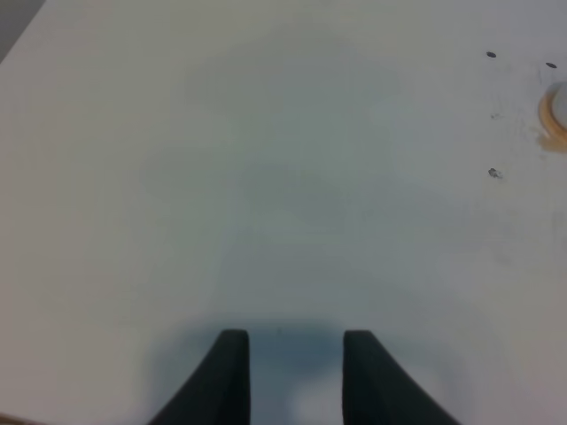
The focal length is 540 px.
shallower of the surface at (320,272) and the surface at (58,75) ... the surface at (320,272)
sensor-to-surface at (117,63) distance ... 18.0 in
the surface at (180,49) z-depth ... 18.5 in
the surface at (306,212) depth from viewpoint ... 15.1 in
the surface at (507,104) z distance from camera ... 17.9 in
